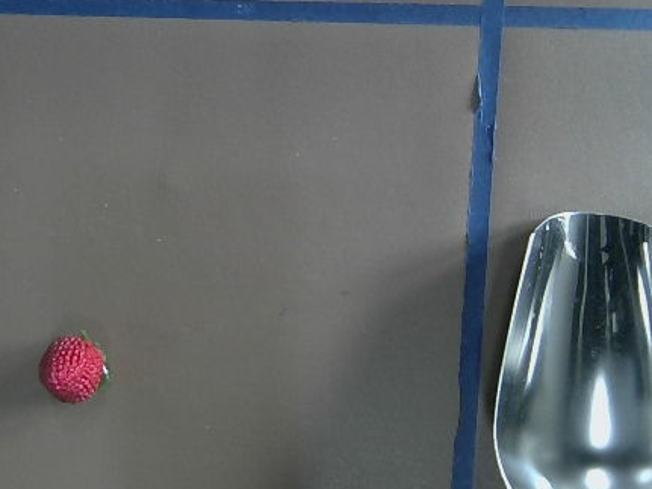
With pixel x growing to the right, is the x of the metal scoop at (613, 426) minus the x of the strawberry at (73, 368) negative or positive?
Positive
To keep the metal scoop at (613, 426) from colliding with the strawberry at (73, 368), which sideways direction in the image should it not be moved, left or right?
Left
